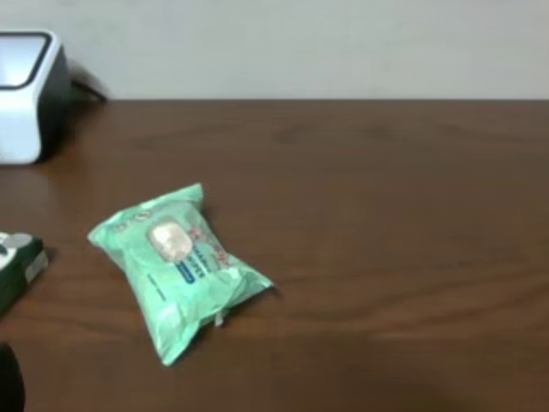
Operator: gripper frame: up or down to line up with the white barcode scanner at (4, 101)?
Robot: down
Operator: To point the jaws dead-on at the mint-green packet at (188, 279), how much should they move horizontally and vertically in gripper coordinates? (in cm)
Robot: left: 5.8; down: 10.8
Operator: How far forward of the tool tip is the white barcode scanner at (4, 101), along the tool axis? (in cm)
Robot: 37.3
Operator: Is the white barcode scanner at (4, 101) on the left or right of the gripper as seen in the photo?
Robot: left
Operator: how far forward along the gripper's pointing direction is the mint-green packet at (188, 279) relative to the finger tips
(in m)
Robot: 0.191
